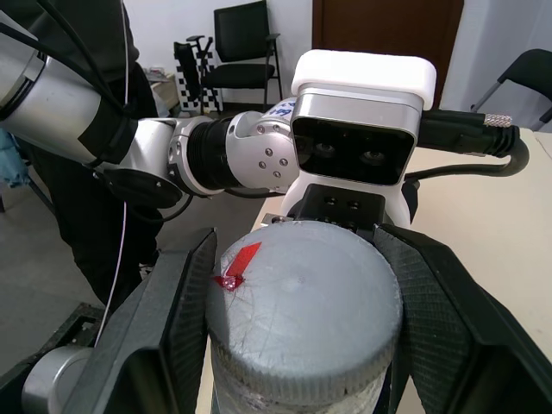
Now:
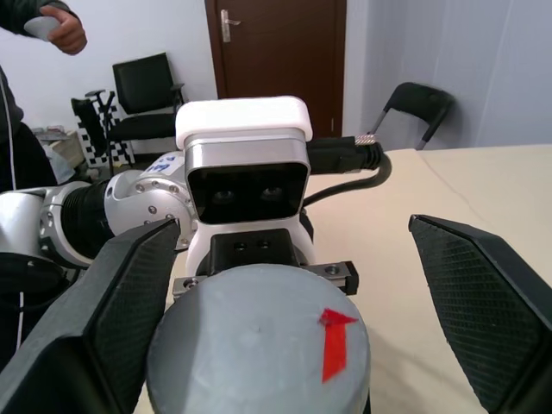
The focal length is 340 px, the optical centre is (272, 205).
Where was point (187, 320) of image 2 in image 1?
moved
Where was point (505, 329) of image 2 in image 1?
on the gripper
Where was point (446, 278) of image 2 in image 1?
on the gripper
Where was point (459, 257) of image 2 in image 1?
on the gripper
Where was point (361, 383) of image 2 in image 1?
moved
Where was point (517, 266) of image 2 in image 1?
on the gripper
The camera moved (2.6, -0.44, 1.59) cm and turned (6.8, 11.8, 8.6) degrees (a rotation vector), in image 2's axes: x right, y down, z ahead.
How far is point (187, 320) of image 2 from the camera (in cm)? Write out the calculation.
Match in image 1: it moved, so can't triangulate
Estimated depth ≈ 7.8 cm
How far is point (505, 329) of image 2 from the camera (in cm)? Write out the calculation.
Match in image 1: it moves with the camera, so can't triangulate
Estimated depth ≈ 6.3 cm
